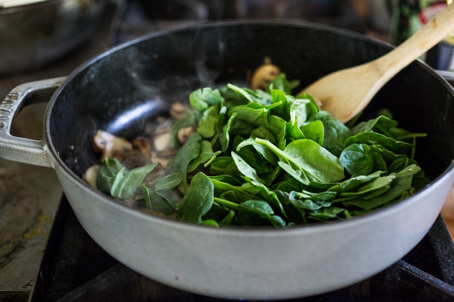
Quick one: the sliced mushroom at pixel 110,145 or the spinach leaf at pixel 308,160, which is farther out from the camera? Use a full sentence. Comparing how far the spinach leaf at pixel 308,160 and the sliced mushroom at pixel 110,145 are from the camera, the farther is the sliced mushroom.
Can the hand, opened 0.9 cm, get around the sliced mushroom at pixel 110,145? no
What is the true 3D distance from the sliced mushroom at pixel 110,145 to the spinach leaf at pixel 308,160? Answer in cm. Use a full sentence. From the sliced mushroom at pixel 110,145 to the spinach leaf at pixel 308,160 it is 18 cm.
